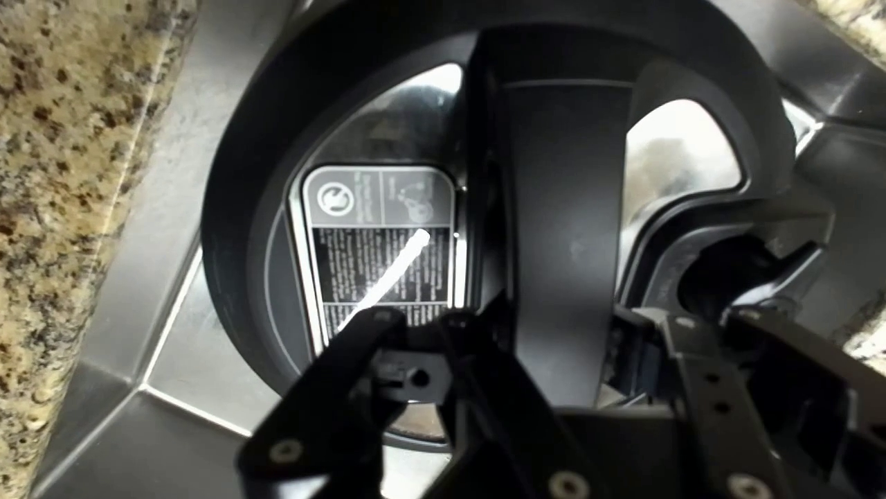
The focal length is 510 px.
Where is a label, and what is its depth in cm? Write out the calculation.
Position in the image: (379, 208)
Edges: (310, 255), (453, 235)
Apparent size = √((453 - 310)² + (255 - 235)²) = 144 px
True size ≈ 4.8 cm
Distance = focal length · true size / apparent size = 510 · 4.8 / 144 = 17.0 cm
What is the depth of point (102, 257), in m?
0.284
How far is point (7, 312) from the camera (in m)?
0.292
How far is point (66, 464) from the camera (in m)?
0.410
